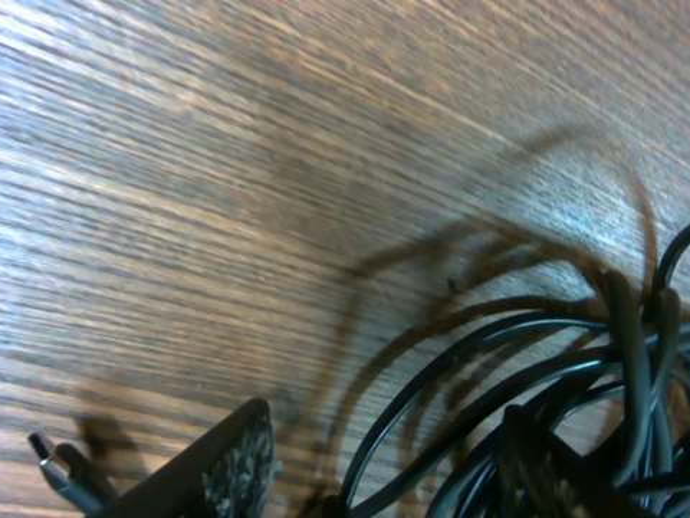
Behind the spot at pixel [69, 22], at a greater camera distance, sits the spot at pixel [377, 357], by 3.3 cm.
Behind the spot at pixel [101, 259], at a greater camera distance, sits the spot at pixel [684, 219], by 2.2 cm.
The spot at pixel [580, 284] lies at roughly 10.9 cm from the camera.
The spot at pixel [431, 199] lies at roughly 9.3 cm from the camera.
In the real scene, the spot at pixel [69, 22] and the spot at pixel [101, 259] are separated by 3.8 cm, point to point.
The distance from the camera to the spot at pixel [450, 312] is 10.4 cm.
